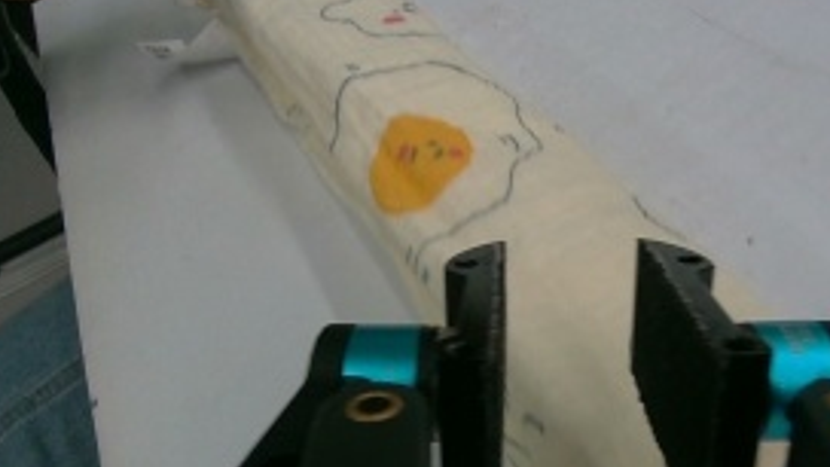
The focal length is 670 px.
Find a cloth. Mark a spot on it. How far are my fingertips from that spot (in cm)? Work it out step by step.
Where the fingertips would meet: at (555, 312), depth ~ 11.2 cm
Cloth: at (462, 175), depth ~ 20.1 cm
Ahead = object depth - fingertip depth = 20.1 - 11.2 = 8.9 cm
Right of the fingertips ~ -2.1 cm
Down from the fingertips ~ -3.6 cm
Total distance = sqrt(ahead**2 + right**2 + down**2) = sqrt(8.9**2 + (-2.1)**2 + (-3.6)**2) = 9.8 cm
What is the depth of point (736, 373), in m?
0.071
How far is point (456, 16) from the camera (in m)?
0.304
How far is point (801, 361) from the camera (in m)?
0.075
